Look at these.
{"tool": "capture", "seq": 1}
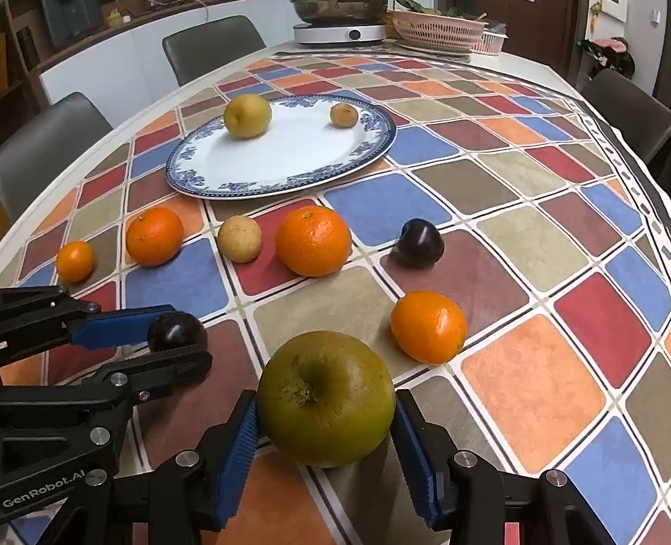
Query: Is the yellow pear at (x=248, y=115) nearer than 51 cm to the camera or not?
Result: yes
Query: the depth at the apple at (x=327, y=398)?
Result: roughly 9.2 cm
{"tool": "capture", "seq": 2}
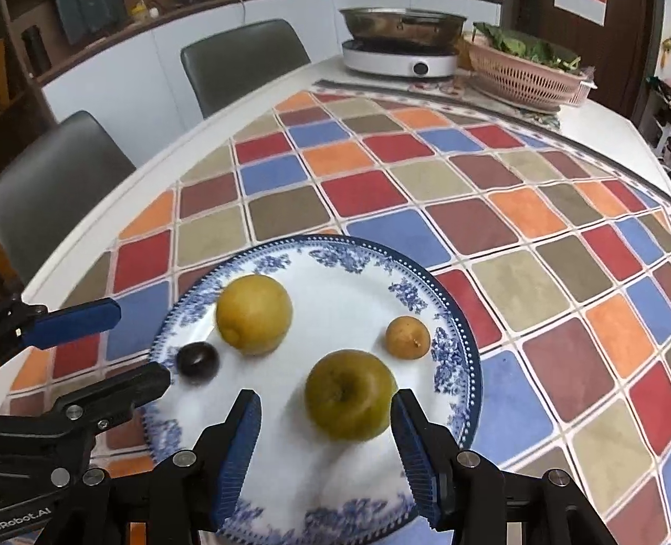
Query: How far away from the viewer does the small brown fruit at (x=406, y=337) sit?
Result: roughly 18.0 cm
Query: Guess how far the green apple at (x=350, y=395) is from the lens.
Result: roughly 14.3 cm
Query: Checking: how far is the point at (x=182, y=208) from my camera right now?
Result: roughly 32.5 cm
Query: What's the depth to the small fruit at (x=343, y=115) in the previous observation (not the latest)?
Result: roughly 28.9 cm
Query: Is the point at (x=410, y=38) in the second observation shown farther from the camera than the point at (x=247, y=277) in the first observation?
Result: yes
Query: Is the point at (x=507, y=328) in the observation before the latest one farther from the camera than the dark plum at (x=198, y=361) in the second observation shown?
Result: no
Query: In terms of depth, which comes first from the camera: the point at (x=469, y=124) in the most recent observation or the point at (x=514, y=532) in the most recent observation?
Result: the point at (x=514, y=532) in the most recent observation
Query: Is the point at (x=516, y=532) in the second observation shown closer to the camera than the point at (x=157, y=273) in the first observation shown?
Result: yes
